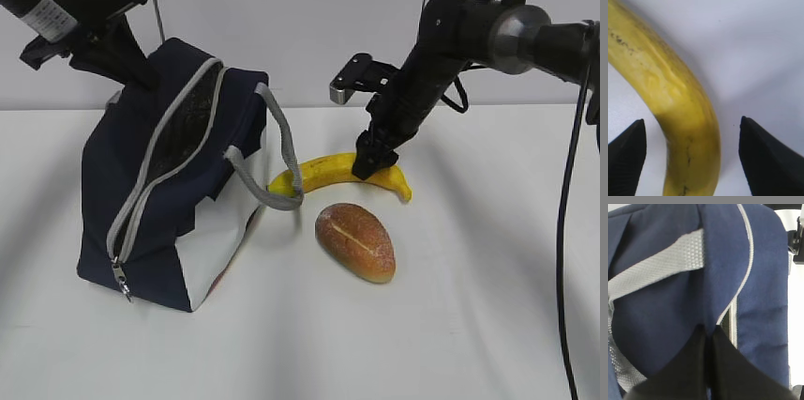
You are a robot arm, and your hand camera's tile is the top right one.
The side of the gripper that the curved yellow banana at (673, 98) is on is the left.
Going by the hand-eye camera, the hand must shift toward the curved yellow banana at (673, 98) up.
